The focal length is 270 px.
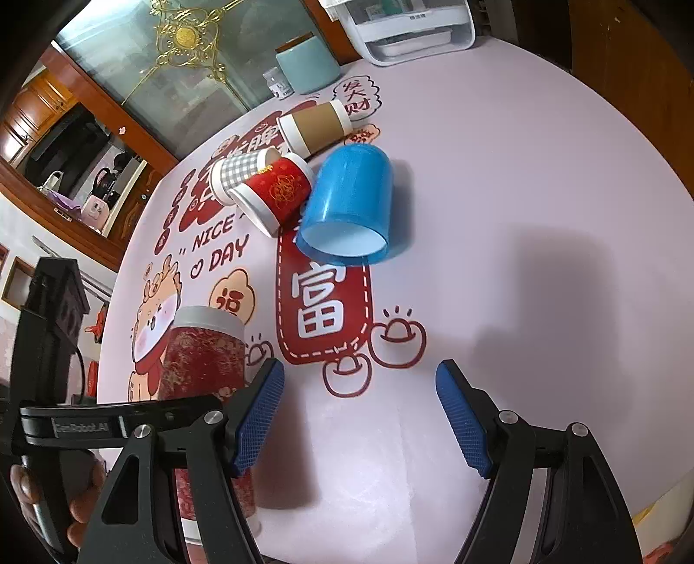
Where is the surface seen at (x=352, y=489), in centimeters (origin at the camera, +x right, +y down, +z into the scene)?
(-0.5, 14.3, 16.2)

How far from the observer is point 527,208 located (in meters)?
0.192

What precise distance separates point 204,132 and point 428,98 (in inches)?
28.73

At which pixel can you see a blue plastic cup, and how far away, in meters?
(351, 208), 0.180 meters

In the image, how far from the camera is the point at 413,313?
7.78 inches

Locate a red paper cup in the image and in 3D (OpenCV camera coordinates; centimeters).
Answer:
[277,193], at (-8.1, -10.5, 24.4)

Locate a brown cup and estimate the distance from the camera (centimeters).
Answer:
(316, 126), 27.8 centimeters

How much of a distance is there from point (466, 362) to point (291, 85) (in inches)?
25.03

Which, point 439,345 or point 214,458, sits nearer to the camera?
point 214,458

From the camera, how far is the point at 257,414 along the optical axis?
87mm

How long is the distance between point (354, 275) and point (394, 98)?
12.31 inches

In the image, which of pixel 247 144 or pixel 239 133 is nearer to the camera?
pixel 247 144

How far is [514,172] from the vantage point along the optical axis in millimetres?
209

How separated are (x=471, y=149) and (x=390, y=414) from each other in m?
0.270

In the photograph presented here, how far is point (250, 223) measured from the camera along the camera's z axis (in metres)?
0.318

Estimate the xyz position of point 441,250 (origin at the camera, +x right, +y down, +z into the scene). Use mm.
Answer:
(67, -38, 208)

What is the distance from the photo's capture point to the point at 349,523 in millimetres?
150

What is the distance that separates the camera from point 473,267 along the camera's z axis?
19.3 centimetres

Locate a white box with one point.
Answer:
(416, 26)

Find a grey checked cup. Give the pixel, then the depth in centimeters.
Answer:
[238, 172], 28.7 centimeters

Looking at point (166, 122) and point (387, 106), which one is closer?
point (387, 106)

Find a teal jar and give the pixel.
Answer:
(308,65)

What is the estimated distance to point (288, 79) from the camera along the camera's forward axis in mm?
425
